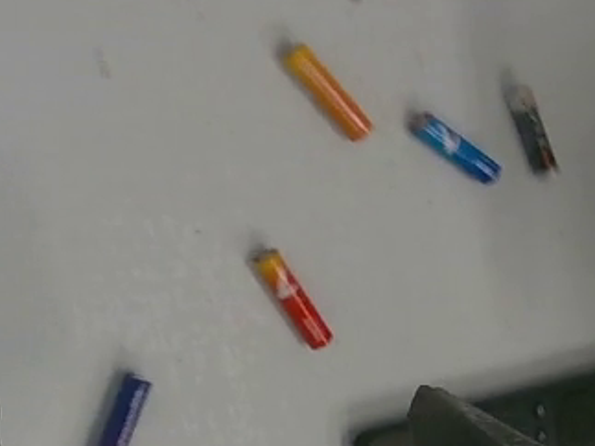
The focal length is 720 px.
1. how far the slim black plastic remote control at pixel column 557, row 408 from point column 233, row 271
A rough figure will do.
Roughly 169 mm.
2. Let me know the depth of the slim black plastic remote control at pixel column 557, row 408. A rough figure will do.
Maybe 334 mm.
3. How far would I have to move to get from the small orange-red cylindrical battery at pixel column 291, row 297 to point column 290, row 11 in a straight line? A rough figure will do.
I'd say 106 mm.
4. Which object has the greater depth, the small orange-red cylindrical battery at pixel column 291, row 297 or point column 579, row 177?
Point column 579, row 177 is deeper.
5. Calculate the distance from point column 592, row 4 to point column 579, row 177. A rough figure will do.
About 77 mm apart.
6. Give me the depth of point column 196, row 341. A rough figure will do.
Estimated at 261 mm.
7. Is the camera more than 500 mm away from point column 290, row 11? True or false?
false
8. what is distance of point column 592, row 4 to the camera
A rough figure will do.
352 mm.
